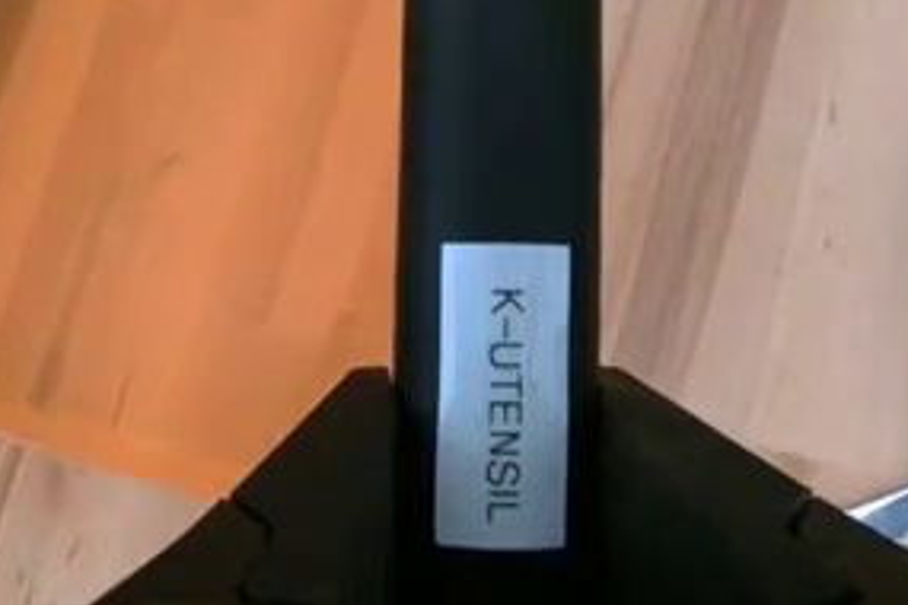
1. Does the part of the orange tray @ <87, 249> lie within pixel columns width / 2 to width?
A. yes B. no
B
2. In a horizontally flipped print of this photo, which half, right or left, should you tell a friend to check for the part of the orange tray @ <87, 249>?
A. left B. right
B
